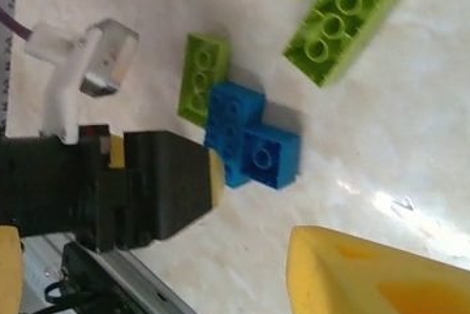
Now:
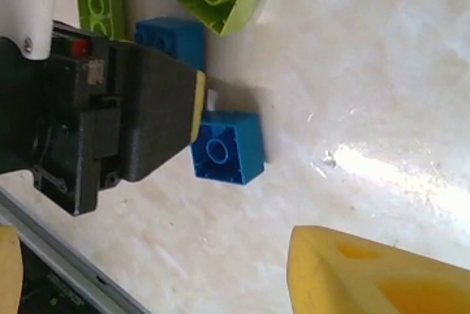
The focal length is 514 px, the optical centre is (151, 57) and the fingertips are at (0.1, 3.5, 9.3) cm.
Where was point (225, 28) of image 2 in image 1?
[326, 82]
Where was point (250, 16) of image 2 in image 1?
[346, 73]
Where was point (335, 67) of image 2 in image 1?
[420, 124]
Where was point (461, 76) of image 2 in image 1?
out of view
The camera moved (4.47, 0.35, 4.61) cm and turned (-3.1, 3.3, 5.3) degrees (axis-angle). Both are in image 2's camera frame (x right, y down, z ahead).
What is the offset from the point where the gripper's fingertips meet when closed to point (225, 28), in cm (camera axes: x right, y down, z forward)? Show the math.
Match in image 1: (326, 82)
Lens distortion: small
Without the rotation = (326, 82) rotated by (3.1, -3.3, -5.3) degrees = (294, 39)
Parallax in x = 294 - 225 = 69 px
Pixels from centre = 294 - 151 = 143 px
Depth = (focal length * move right - pixels from centre * move ahead) / parallax = (514 * 4.47 - 143 * 4.61) / 69 = (2297.58 - 659.23) / 69 = 1638.35 / 69 = 23.7 cm
Right of the camera = (x - centre x) * depth / focal length = (225 - 151) * 23.7 / 514 = 3.4 cm
Down from the camera = (y - centre y) * depth / focal length = (28 - 57) * 23.7 / 514 = -1.3 cm
Offset = (right, down, depth) - fingertips = (3.4, -1.3, 23.7) - (0.1, 3.5, 9.3) = (3.3, -4.8, 14.4) cm
Between the fingers? no
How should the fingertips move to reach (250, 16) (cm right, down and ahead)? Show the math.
Match in image 1: (346, 73)
Lens distortion: small
Without the rotation = (346, 73) rotated by (3.1, -3.3, -5.3) degrees = (312, 29)
Parallax in x = 312 - 250 = 62 px
Pixels from centre = 312 - 151 = 161 px
Depth = (focal length * move right - pixels from centre * move ahead) / parallax = (514 * 4.47 - 161 * 4.61) / 62 = (2297.58 - 742.21) / 62 = 1555.37 / 62 = 25.1 cm
Right of the camera = (x - centre x) * depth / focal length = (250 - 151) * 25.1 / 514 = 4.8 cm
Down from the camera = (y - centre y) * depth / focal length = (16 - 57) * 25.1 / 514 = -2.0 cm
Offset = (right, down, depth) - fingertips = (4.8, -2.0, 25.1) - (0.1, 3.5, 9.3) = (4.7, -5.5, 15.8) cm
Between the fingers? no
